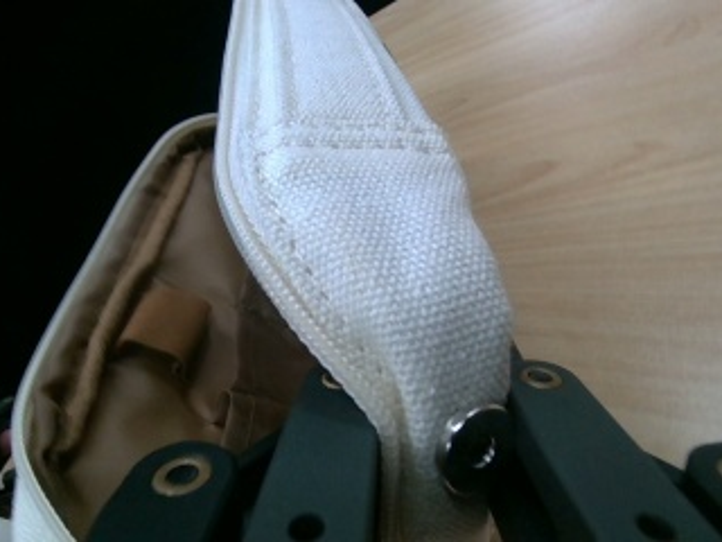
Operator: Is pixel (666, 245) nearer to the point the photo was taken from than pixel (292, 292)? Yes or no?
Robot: No.
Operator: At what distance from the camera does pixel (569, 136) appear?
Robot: It's 195 millimetres away.
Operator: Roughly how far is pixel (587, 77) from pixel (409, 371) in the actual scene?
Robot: Around 193 millimetres.
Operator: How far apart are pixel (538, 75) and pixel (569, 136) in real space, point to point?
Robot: Close to 55 millimetres.
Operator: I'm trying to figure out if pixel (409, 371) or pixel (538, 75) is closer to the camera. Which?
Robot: pixel (409, 371)
